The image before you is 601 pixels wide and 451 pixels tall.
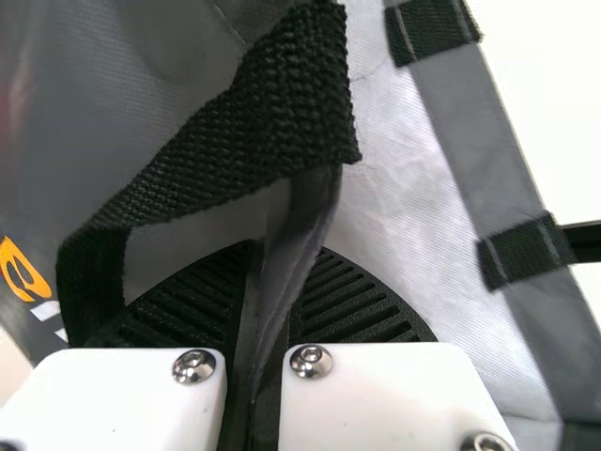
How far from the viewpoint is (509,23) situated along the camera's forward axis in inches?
15.40

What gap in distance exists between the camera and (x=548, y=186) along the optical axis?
398mm

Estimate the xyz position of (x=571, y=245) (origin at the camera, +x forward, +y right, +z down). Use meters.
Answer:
(0.390, 0.289, 0.022)

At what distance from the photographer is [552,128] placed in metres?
0.383

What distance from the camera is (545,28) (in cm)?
36.8

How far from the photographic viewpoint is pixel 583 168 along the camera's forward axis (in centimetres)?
37.0

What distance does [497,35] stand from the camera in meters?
0.403

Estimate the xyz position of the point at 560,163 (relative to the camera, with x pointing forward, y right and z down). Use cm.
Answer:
(38.5, 27.3, -6.5)

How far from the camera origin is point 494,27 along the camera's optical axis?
40.4 cm

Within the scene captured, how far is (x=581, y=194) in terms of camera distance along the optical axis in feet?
1.235

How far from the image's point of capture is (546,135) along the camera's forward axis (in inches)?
15.34

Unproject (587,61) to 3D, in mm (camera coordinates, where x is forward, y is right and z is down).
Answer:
(350, 274, -156)
